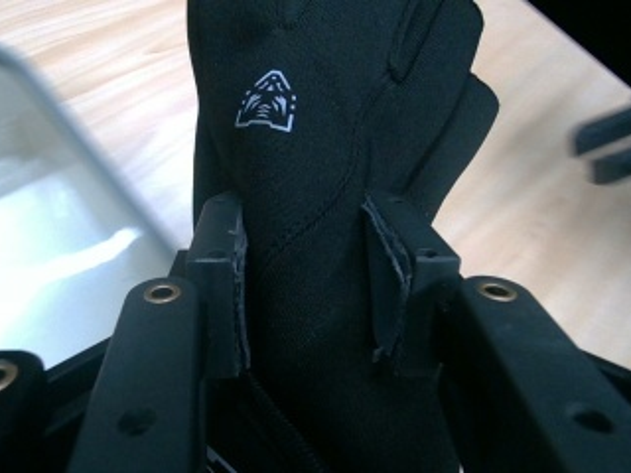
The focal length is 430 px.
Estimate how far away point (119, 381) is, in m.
0.054
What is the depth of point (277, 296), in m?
0.089
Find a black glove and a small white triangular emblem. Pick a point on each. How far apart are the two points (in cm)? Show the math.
Black glove: at (330, 148), depth ≈ 9.2 cm
Small white triangular emblem: at (269, 101), depth ≈ 9.2 cm
Offset in the image plane ≈ 1.7 cm
Depth offset = 9.2 − 9.2 = 0.0 cm
Distance = √(offset in the image plane² + depth offset²) = √(1.7² + 0.0²) = 1.7 cm
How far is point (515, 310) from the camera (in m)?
0.066
